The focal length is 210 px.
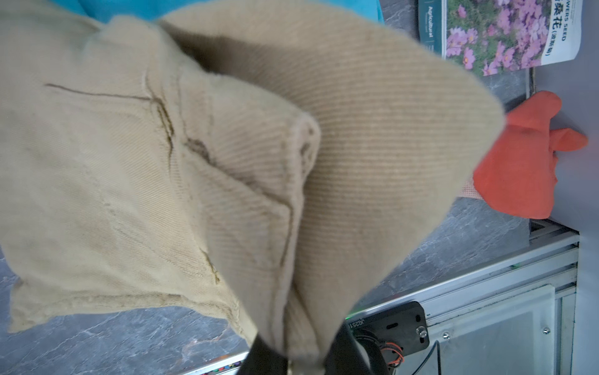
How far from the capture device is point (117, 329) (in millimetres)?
239

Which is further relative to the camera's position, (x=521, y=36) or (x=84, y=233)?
(x=521, y=36)

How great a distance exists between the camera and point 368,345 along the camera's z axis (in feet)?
0.868

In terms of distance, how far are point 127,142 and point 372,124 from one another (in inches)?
4.29

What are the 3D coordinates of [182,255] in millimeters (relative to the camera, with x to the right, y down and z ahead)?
(-74, 42, 134)

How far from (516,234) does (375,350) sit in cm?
22.5

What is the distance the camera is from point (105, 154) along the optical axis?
4.32 inches

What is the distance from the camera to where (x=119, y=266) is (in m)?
0.156

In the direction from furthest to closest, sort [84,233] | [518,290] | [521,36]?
[518,290], [521,36], [84,233]

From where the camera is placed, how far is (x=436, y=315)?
0.281 meters

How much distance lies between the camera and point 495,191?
0.220m

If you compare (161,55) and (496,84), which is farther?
(496,84)

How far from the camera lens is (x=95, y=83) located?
0.301ft

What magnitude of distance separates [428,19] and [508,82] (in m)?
0.111

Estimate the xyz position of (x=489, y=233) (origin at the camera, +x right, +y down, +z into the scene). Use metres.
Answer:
(0.237, 0.055, 0.260)

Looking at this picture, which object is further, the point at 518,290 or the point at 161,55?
the point at 518,290

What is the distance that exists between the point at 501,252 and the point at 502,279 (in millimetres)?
39

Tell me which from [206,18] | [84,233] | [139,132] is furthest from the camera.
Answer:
[84,233]

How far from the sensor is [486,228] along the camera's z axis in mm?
258

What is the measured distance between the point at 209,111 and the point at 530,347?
0.510 m

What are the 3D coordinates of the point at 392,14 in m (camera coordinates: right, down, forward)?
(0.088, -0.148, 0.195)

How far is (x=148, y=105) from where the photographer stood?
83 mm

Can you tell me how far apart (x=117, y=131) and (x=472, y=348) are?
1.508 feet
